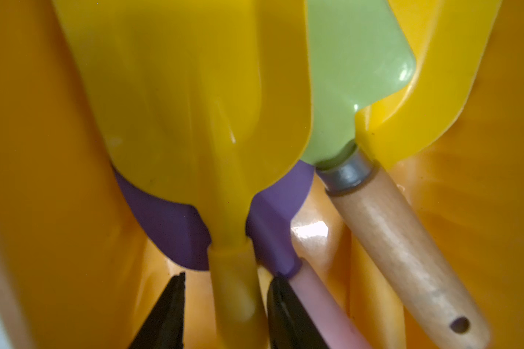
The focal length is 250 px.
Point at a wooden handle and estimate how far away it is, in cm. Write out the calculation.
Location: (375, 210)
Endpoints: (390, 284), (439, 251)
Size in pixels = sqrt((439 - 390)**2 + (284 - 251)**2) = 59 px
True size ~ 2.0 cm
Distance = focal length * true size / size in pixels = 250 * 2.0 / 59 = 8.5 cm
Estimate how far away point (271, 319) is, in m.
0.081
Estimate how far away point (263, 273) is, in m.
0.093
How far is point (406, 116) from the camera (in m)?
0.109
